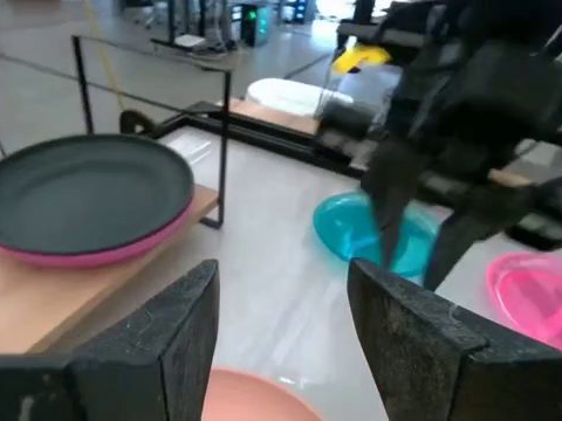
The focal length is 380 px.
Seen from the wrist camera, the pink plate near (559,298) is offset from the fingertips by 31.2 cm right.
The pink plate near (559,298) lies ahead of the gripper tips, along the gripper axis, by 24.4 cm.
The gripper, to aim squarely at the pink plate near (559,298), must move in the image down.
